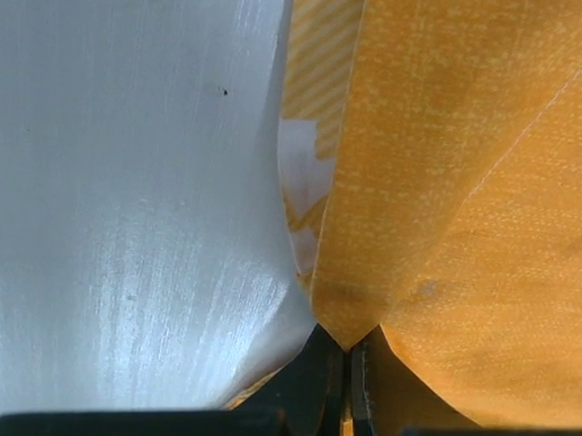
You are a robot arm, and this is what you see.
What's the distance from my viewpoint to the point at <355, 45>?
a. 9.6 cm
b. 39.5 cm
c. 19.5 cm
a. 9.6 cm
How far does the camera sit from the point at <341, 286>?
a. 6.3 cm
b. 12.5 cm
b. 12.5 cm
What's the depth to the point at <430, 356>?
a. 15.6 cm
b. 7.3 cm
a. 15.6 cm
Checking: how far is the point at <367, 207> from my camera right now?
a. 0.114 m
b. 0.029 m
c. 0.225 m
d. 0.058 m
a. 0.114 m
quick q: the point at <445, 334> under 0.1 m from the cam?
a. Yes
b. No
b. No
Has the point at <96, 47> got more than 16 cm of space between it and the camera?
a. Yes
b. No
b. No
